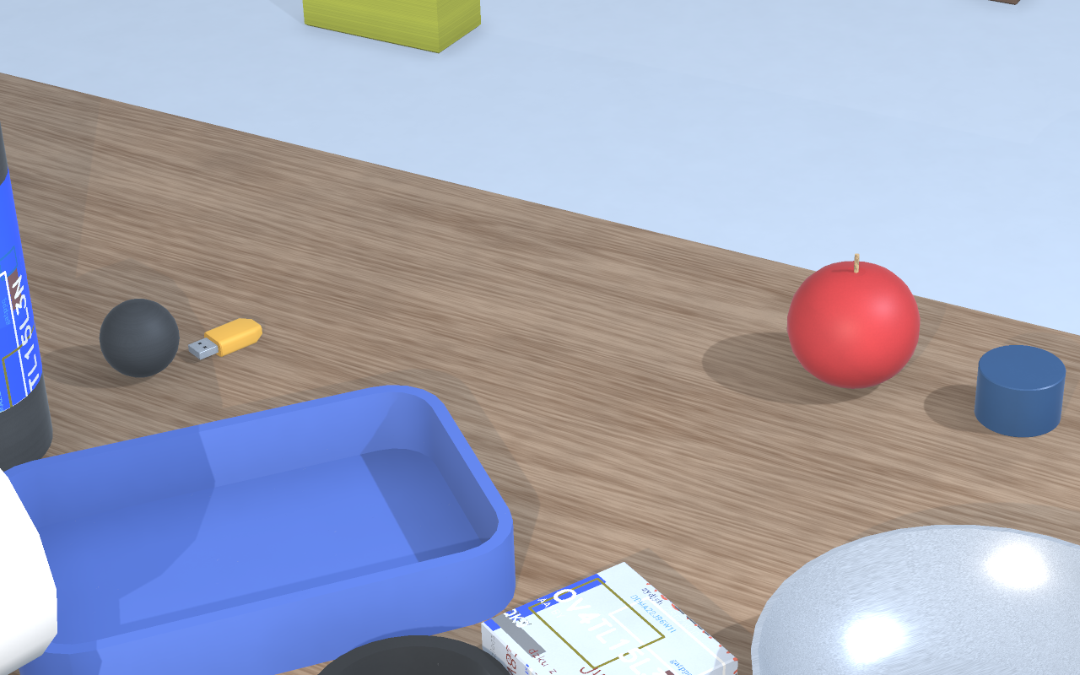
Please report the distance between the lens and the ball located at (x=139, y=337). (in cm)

Around 117.6cm.

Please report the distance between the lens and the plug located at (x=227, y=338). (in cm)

Around 121.7cm.

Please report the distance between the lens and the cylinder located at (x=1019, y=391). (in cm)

Around 111.5cm.

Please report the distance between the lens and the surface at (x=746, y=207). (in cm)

Around 310.6cm.

